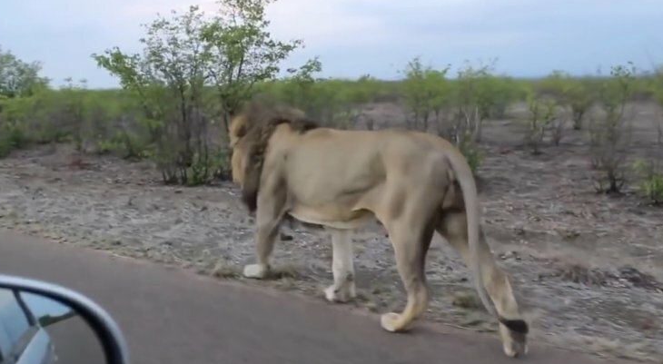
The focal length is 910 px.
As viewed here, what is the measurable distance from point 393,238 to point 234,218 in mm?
5163

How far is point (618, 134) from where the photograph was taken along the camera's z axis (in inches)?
545

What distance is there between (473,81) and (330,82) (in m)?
2.53

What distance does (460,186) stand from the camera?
19.5 feet

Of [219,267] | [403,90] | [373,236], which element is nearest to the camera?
[219,267]

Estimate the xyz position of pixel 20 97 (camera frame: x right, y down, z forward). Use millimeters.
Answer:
(-6699, -1819, 19687)

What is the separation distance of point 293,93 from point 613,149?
5.13 metres

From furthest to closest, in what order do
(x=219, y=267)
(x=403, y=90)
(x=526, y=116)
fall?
(x=526, y=116) > (x=403, y=90) > (x=219, y=267)

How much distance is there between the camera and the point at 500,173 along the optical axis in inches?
602

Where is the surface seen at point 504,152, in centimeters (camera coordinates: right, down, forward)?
(346, -60, 1824)

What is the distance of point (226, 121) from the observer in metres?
14.3

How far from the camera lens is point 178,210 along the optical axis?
456 inches

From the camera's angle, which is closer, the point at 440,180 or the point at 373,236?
the point at 440,180

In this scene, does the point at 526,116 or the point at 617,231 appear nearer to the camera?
the point at 617,231

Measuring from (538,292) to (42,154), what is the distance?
549 inches

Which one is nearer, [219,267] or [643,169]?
[219,267]

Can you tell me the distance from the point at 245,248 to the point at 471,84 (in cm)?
801

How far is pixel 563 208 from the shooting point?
12243 mm

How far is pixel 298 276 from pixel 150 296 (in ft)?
4.19

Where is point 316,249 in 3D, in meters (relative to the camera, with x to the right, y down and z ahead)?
(-0.15, 0.66, 8.99)

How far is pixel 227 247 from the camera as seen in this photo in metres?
9.01

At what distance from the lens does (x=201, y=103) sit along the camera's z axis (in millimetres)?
14465

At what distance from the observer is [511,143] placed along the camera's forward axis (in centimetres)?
1927
